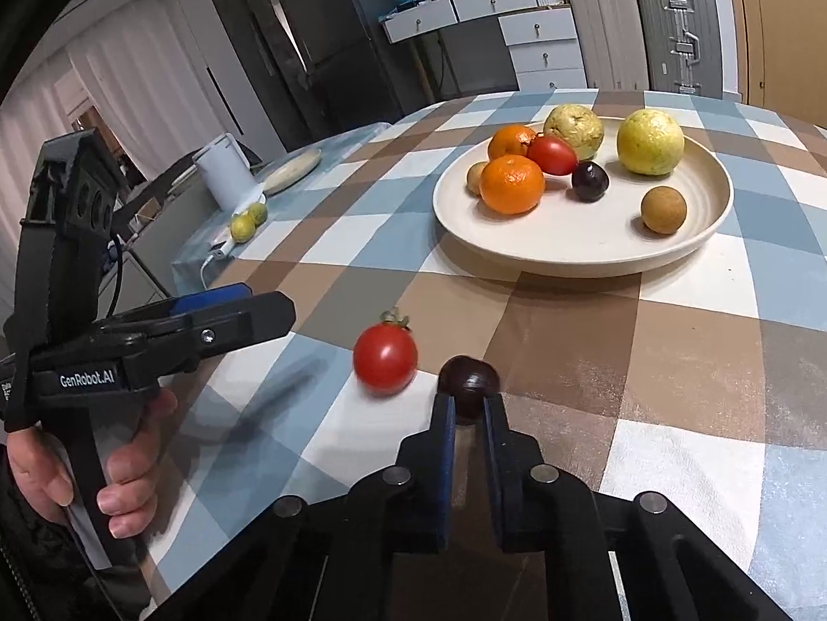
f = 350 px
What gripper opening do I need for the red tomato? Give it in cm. 3.1 centimetres.
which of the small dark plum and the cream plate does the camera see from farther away The cream plate.
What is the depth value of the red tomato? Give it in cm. 14.7 centimetres.
